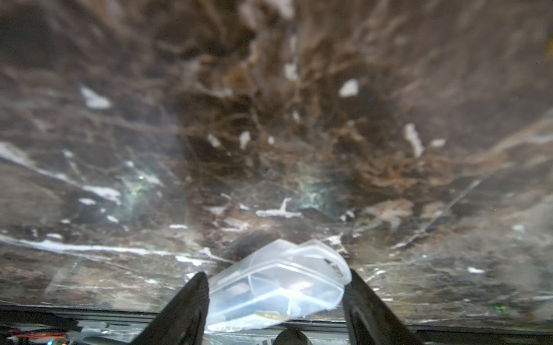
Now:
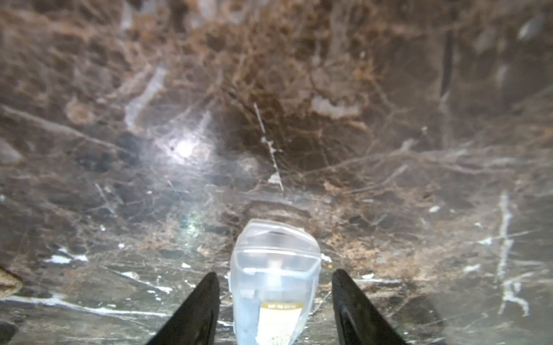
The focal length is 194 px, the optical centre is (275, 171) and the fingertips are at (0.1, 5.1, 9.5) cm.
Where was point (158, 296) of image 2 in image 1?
[108, 212]
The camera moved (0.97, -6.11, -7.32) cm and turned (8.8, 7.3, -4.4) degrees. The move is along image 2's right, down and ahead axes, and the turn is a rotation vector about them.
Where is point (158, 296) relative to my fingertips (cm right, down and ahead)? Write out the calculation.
In image 1: (108, 212)
Lens distortion: small
Without the rotation = (108, 212) rotated by (-8.8, -7.3, 4.4) degrees = (45, 236)
Disparity in x = 45 - 158 = -113 px
Pixels from centre = 45 - 275 = -230 px
Depth = (focal length * move right - pixels from centre * move ahead) / disparity = (194 * 0.97 - (-230) * (-7.32)) / (-113) = (188.18 - 1683.6) / (-113) = -1495.42 / (-113) = 13.2 cm
Right of the camera ≈ -8.0 cm
Down from the camera ≈ 8.0 cm
Offset = (right, down, depth) - fingertips = (-8.0, 8.0, 13.2) - (0.1, 5.1, 9.5) = (-8.1, 2.9, 3.7) cm
Between the fingers? no
